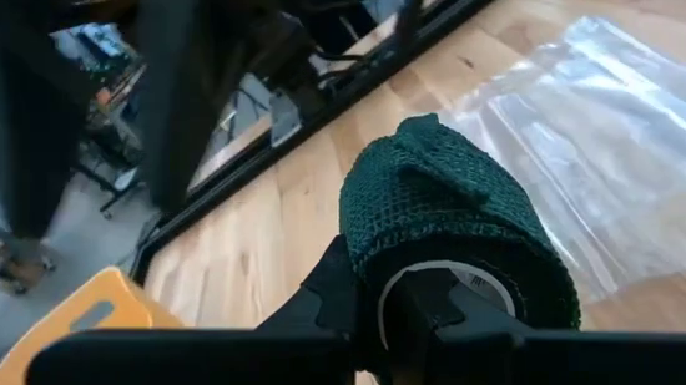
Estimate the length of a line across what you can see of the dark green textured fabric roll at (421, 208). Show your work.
True span ≈ 5.3 cm
Edge pixels: (340, 193), (544, 232)
Apparent span = √((544 - 340)² + (232 - 193)²) = 208 px
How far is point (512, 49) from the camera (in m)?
0.411
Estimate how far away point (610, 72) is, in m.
0.313
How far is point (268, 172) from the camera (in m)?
0.573
